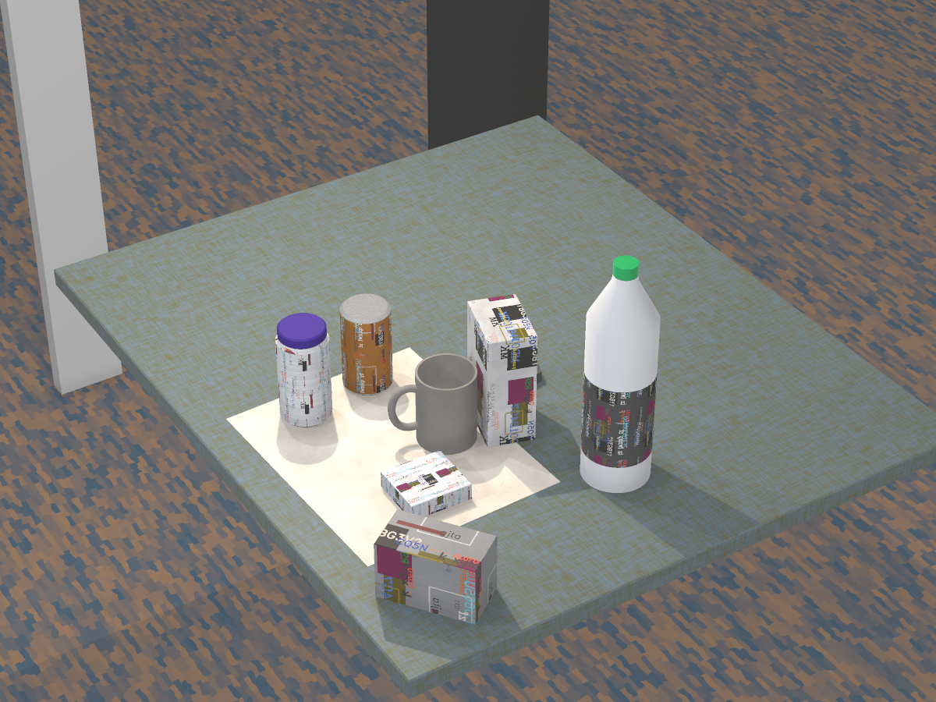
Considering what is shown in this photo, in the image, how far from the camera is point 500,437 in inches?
105.28

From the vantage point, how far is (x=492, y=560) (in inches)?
95.38

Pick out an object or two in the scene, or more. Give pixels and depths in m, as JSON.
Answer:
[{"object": "box", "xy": [503, 369], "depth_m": 2.613}]

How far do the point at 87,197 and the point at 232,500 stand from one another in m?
0.65

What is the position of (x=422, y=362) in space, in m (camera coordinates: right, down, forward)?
(-0.057, 0.014, 2.655)

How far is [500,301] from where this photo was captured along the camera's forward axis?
265.8cm

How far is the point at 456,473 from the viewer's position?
259.9 cm

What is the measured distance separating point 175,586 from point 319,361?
1282mm

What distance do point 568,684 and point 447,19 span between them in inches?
48.44

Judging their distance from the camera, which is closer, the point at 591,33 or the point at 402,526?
the point at 402,526

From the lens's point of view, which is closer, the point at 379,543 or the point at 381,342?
the point at 379,543

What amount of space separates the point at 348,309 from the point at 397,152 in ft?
7.84

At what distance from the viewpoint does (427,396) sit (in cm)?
262.3

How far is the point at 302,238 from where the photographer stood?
3.08m

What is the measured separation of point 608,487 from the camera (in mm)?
2604

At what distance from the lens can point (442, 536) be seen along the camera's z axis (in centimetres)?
241.7

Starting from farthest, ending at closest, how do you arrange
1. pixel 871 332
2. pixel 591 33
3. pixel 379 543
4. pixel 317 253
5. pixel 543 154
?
pixel 591 33
pixel 871 332
pixel 543 154
pixel 317 253
pixel 379 543

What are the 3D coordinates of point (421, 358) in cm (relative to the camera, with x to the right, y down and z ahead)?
(-6.2, 1.0, 283.5)
